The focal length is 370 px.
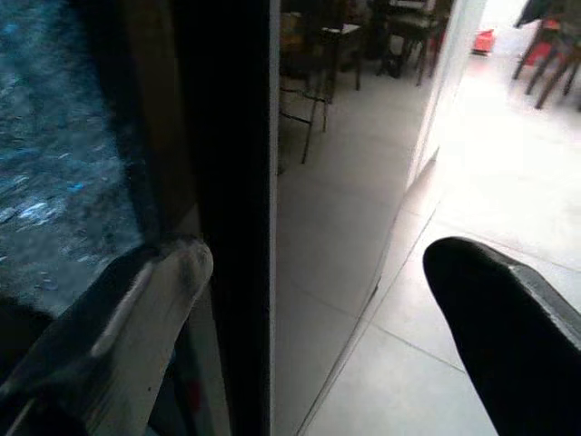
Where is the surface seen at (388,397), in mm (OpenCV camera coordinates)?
(217, 405, 806)

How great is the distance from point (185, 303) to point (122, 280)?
2.8 centimetres

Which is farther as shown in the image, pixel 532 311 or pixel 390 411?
pixel 390 411

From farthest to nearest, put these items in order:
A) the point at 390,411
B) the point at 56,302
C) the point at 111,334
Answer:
the point at 390,411 > the point at 56,302 > the point at 111,334

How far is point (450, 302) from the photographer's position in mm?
93

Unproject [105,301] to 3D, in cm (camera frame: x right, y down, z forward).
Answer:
(-3.2, 1.6, 6.5)

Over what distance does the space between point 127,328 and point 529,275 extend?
3.04 inches

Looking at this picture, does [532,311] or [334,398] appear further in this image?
[334,398]

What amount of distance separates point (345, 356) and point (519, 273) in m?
0.852

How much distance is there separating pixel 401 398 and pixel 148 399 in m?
0.862

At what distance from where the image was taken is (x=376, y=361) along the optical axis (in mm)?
850

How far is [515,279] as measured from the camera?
7.3cm

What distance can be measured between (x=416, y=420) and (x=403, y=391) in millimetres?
58

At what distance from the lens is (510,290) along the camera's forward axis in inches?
2.85

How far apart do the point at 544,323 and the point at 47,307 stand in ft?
0.748

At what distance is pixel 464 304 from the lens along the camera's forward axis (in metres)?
0.086

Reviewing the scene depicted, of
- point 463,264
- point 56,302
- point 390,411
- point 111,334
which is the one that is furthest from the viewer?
point 390,411

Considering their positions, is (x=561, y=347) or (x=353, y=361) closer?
(x=561, y=347)

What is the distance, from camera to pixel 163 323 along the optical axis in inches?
3.13

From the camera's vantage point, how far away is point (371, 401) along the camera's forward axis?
2.628 feet

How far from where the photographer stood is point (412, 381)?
824mm

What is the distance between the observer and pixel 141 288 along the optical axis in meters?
0.068

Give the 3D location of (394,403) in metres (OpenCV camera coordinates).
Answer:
(0.227, 0.415, 0.796)
